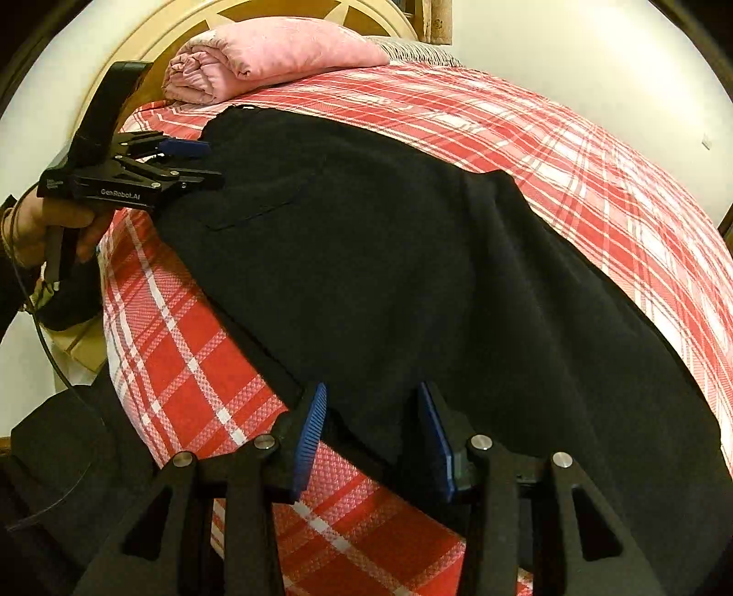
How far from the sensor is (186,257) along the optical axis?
153 millimetres

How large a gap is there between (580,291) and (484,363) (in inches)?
3.38

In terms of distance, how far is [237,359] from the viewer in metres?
0.130

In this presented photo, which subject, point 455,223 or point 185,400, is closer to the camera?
point 185,400

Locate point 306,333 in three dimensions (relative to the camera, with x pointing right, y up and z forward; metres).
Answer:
(-0.030, -0.009, 0.133)

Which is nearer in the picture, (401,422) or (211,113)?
(401,422)

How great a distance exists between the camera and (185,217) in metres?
0.166

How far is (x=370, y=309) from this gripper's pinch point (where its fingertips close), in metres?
0.040

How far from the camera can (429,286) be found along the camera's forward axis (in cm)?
14.1

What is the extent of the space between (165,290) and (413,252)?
0.162 metres

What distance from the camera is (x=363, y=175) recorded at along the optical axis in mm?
183

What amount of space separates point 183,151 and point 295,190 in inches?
6.13

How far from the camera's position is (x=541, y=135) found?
12.98 inches

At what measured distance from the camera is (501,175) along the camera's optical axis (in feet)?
0.616

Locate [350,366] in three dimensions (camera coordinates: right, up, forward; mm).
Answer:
(-9, -23, 123)

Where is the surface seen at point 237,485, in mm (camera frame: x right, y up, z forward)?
(-33, -42, 54)

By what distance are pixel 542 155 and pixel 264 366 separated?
39.4 cm

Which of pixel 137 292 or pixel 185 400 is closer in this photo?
pixel 185 400

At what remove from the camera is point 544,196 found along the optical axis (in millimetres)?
214

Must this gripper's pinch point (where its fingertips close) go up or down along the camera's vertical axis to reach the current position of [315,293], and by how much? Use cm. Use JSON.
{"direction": "up", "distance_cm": 4.8}

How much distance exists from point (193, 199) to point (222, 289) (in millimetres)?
97

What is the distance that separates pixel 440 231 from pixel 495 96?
62.9cm

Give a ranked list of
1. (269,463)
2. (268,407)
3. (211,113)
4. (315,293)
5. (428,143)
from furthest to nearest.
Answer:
(211,113) > (428,143) > (315,293) > (268,407) > (269,463)

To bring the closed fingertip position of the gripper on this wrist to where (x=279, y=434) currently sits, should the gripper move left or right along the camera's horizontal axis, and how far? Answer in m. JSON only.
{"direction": "left", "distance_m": 0.029}

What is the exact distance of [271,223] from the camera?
0.540 ft

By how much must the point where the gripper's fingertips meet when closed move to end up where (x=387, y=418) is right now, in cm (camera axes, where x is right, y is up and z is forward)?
(0.6, -0.6, -1.7)

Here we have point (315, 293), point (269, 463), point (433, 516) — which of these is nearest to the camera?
point (269, 463)
